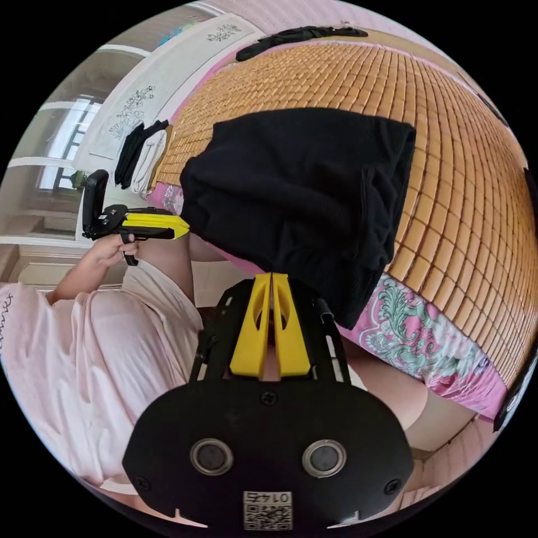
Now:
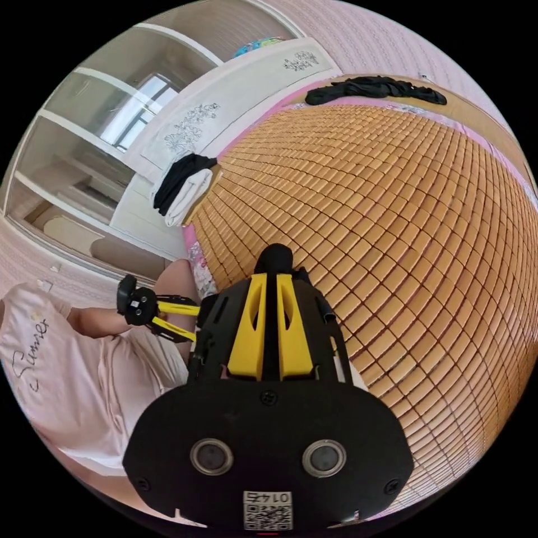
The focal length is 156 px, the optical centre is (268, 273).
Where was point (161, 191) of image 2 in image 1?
[120, 166]
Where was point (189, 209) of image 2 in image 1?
[152, 171]
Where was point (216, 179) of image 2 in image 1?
[170, 139]
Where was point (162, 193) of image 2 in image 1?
[121, 166]
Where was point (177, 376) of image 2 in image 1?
[186, 316]
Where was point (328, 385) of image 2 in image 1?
on the gripper
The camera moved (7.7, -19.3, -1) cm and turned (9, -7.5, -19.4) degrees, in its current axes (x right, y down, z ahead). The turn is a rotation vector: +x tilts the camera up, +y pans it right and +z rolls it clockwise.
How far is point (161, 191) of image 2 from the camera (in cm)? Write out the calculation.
Match in image 1: (120, 166)
Lens distortion: too large to triangulate
Depth ≈ 52.2 cm
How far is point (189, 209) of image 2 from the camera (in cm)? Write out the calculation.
Match in image 1: (152, 171)
Lens distortion: too large to triangulate
Depth ≈ 58.7 cm
